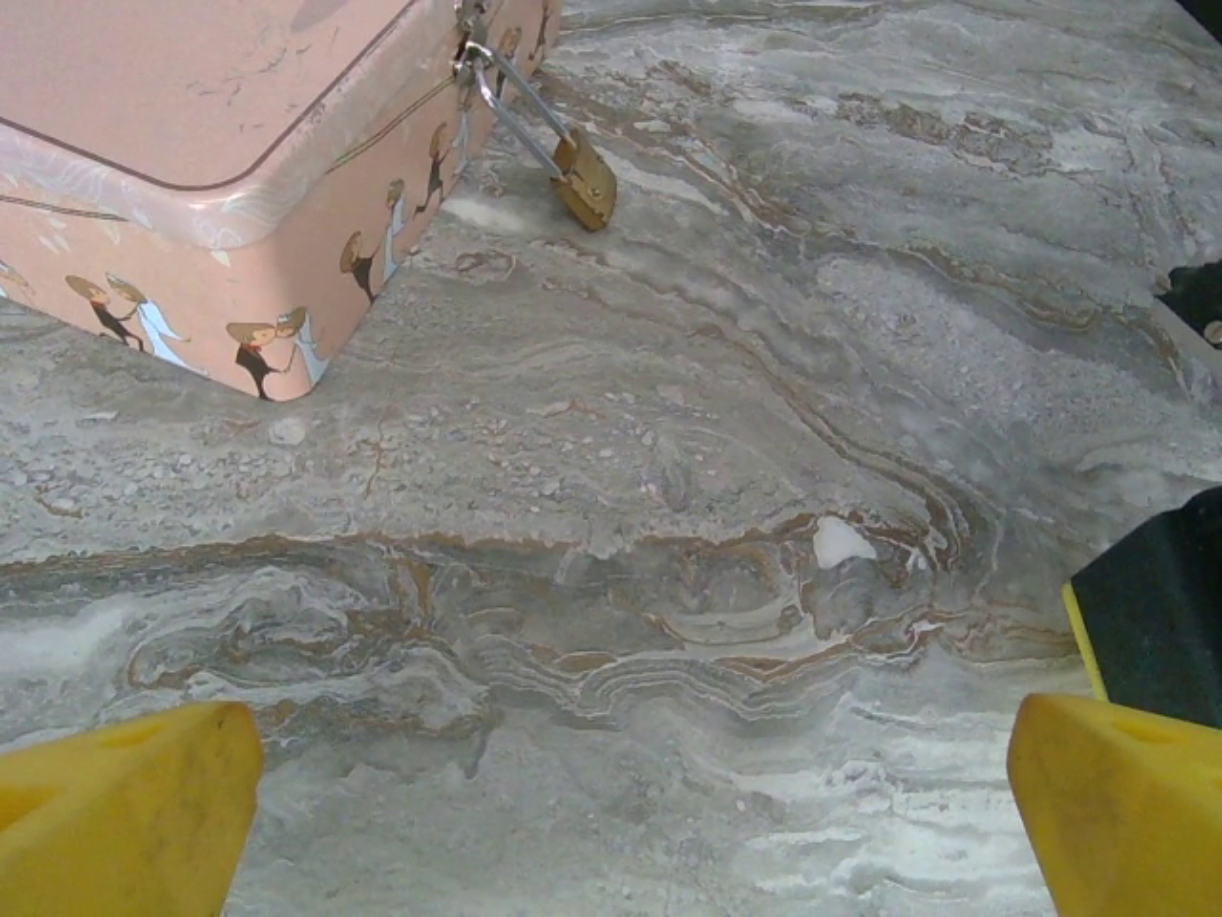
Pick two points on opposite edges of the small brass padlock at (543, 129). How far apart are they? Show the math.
True size ≈ 7.7 cm
Endpoints: (471, 41), (612, 214)
Size in the image = √((612 − 471)² + (214 − 41)²) = 223 px
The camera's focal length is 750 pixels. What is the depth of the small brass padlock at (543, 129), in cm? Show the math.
Distance = focal length × true size ÷ size in the image = 750 × 7.7 ÷ 223 = 25.9 cm
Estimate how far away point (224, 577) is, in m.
0.206
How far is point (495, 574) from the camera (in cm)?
22.1
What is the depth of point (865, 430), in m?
0.272
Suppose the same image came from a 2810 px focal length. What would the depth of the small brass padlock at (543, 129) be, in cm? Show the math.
Distance = focal length × true size ÷ size in the image = 2810 × 7.7 ÷ 223 = 97.0 cm
